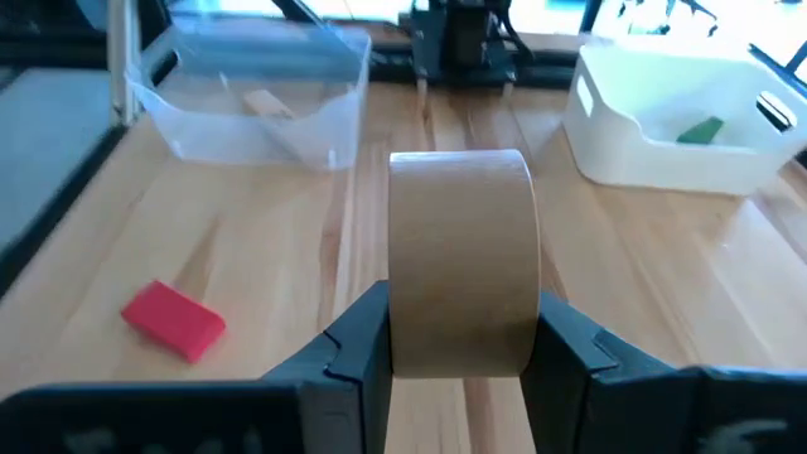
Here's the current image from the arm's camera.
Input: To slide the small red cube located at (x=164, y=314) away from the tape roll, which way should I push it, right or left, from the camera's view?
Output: left
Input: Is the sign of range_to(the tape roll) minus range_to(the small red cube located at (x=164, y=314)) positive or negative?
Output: negative
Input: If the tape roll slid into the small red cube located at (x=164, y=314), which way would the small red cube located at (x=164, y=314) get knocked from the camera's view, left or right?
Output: left
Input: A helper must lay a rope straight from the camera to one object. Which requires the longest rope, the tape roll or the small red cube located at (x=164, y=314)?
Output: the small red cube
